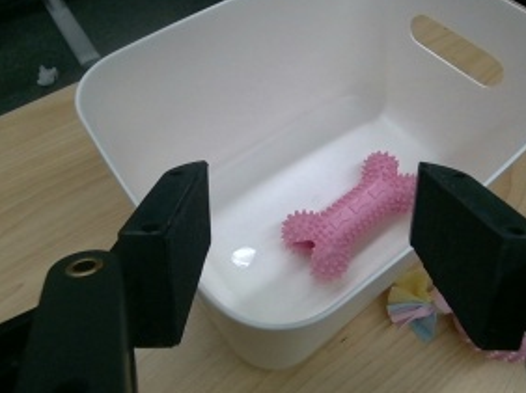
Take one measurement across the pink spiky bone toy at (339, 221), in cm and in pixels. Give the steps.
Physical size ≈ 10.3 cm
Edge pixels: (303, 256), (398, 167)
Size in the image = √((398 - 303)² + (256 - 167)²) = 130 px
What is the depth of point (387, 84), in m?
0.37
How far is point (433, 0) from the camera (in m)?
0.30
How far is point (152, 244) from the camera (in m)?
0.07
